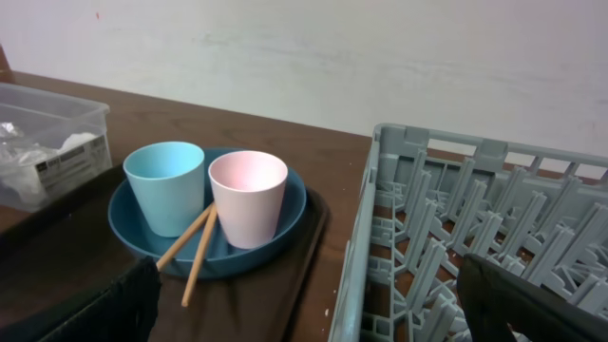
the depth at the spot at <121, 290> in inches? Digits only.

3.0

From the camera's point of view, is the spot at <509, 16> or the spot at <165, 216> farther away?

spot at <509, 16>

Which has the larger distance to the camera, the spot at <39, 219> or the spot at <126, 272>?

spot at <39, 219>

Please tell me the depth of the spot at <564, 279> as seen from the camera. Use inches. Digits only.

12.1

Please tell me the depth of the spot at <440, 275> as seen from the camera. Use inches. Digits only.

12.1

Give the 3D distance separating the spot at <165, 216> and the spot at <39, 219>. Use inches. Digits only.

6.1

